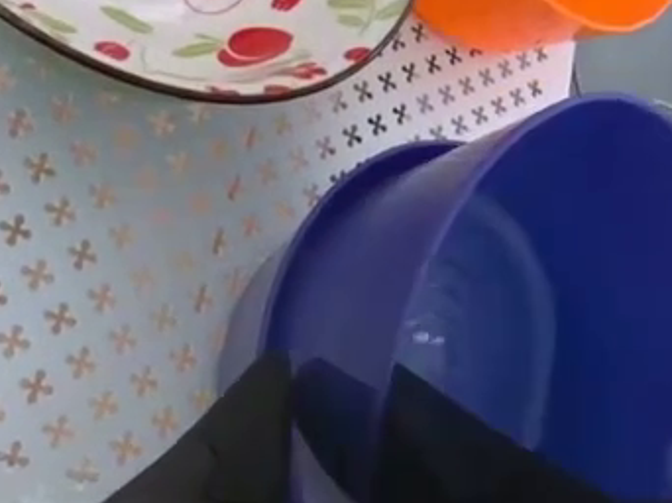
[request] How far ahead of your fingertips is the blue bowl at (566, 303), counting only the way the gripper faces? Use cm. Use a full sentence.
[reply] The forward distance from the fingertips along the tool axis to the blue bowl at (566, 303) is 4.7cm.
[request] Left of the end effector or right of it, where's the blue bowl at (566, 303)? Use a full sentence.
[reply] To center on the blue bowl at (566, 303), the arm must translate right.
